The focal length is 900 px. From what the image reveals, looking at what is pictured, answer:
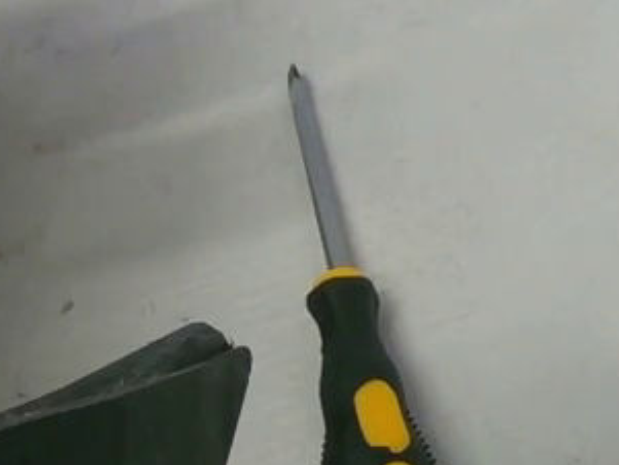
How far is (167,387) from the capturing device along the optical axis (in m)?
0.127

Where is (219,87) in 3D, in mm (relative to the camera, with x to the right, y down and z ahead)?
(-31, -53, 342)

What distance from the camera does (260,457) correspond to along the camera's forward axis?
256 millimetres

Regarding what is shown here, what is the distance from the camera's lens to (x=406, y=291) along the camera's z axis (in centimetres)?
27.1

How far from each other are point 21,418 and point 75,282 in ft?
0.678

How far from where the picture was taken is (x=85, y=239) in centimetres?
32.1

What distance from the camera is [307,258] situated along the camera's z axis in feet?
0.947

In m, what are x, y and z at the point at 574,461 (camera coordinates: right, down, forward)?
(0.069, 0.061, 0.226)

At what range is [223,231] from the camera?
0.999 ft

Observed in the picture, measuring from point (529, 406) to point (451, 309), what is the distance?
39 mm

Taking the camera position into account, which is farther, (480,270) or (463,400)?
(480,270)

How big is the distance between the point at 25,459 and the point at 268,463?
0.164m

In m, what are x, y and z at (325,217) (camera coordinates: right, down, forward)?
(0.006, -0.005, 0.292)

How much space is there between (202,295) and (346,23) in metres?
0.119

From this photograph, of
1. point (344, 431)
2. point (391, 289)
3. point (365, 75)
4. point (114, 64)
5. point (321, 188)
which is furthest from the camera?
point (114, 64)

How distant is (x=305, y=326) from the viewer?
275 millimetres

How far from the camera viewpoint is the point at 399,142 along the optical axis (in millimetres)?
302

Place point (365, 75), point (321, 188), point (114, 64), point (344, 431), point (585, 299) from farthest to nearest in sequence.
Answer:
point (114, 64), point (365, 75), point (321, 188), point (585, 299), point (344, 431)

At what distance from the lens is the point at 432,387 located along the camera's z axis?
0.250 meters

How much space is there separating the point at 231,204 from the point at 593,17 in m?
0.142

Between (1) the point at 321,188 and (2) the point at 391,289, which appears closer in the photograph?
(2) the point at 391,289

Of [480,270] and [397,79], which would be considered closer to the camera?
[480,270]

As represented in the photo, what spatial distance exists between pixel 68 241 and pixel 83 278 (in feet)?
0.058
